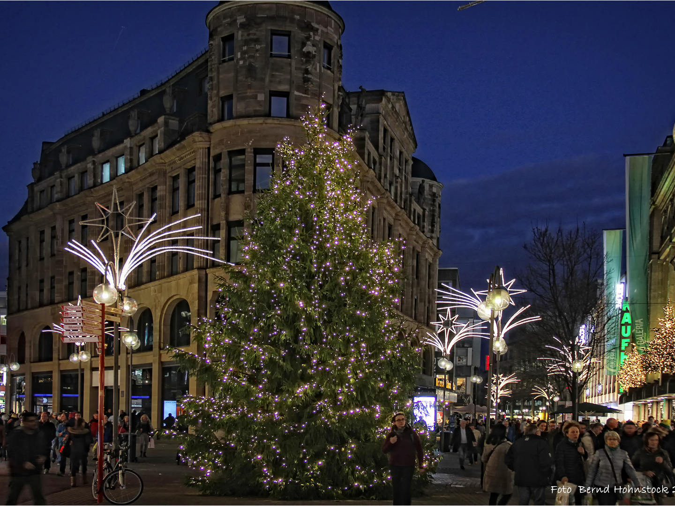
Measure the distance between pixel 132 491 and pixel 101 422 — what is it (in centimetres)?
162

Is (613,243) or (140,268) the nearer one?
(140,268)

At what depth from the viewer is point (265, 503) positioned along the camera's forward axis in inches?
654

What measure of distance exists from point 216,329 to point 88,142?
49.8 metres

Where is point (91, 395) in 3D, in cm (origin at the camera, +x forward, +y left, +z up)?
(5997, 1682, -971)

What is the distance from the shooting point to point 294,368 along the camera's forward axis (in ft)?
59.1

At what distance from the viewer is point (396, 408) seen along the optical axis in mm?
18681

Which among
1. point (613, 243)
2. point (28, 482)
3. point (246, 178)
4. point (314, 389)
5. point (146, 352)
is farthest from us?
point (613, 243)

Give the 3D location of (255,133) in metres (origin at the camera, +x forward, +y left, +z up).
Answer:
(43.21, 4.05, 5.88)

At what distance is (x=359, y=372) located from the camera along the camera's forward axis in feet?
58.6

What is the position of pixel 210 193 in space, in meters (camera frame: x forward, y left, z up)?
(45.41, 6.56, 3.09)

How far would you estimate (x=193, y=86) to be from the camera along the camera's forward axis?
5173 cm

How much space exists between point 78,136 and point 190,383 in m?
29.8

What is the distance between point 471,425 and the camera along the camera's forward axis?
34160mm

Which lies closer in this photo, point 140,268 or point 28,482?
point 28,482

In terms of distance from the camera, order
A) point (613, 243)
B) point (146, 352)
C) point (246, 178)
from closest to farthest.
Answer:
point (246, 178)
point (146, 352)
point (613, 243)

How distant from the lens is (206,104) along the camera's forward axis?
160ft

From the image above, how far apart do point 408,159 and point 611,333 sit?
22.1 metres

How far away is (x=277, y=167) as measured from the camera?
138 ft

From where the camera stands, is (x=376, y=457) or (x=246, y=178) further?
(x=246, y=178)

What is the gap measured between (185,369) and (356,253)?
4552mm

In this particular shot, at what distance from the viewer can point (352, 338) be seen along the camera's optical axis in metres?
18.0

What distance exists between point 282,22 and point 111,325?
841 inches
